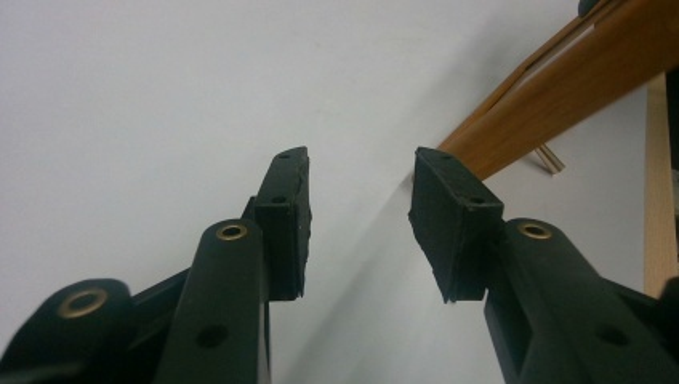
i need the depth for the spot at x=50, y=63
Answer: 20.6 centimeters
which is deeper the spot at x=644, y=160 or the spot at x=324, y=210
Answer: The spot at x=644, y=160
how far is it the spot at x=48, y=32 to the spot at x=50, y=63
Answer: 4.0 centimeters
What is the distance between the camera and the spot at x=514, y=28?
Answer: 36.9 centimeters
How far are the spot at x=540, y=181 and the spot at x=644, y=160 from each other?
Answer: 9.9 centimeters
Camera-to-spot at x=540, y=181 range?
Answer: 20.5 centimeters
